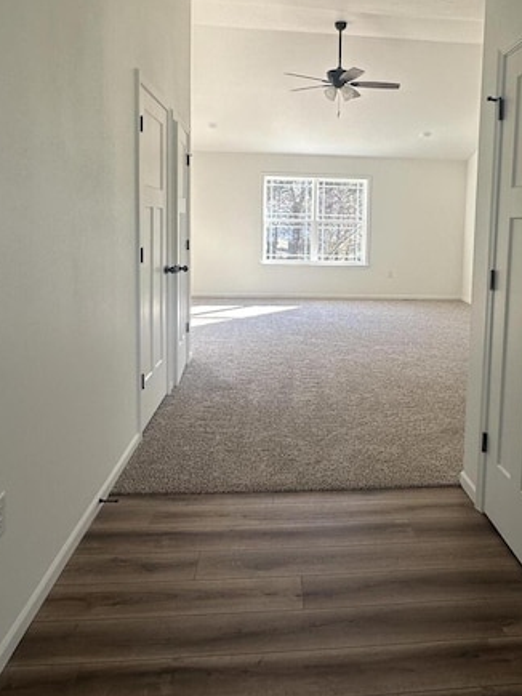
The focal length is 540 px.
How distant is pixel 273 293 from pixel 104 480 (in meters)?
6.84

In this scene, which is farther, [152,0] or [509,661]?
[152,0]

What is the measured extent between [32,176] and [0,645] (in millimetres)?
1339

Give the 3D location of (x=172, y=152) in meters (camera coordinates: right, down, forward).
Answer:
(-0.60, -1.40, 3.75)

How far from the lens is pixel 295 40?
5680 millimetres

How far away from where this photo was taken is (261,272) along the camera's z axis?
9123mm

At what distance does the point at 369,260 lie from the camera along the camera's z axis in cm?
901

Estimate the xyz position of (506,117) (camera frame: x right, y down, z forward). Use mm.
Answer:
(1004, -945, 1974)

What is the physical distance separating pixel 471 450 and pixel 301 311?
5360mm

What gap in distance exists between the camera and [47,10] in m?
1.71

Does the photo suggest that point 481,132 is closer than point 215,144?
Yes

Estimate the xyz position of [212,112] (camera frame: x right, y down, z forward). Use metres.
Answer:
(-0.66, -3.39, 7.43)

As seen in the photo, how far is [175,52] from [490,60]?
2.33 m

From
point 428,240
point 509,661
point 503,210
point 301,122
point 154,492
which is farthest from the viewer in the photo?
point 428,240

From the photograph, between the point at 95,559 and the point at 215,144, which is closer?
the point at 95,559

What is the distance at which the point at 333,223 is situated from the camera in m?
9.02

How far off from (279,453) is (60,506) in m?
1.24

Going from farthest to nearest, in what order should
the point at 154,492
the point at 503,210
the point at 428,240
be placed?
1. the point at 428,240
2. the point at 154,492
3. the point at 503,210

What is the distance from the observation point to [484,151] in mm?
2171

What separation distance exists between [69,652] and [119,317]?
1.38 metres

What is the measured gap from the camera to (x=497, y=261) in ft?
7.04

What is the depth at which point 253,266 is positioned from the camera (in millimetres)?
9094

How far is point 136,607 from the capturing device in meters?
2.01
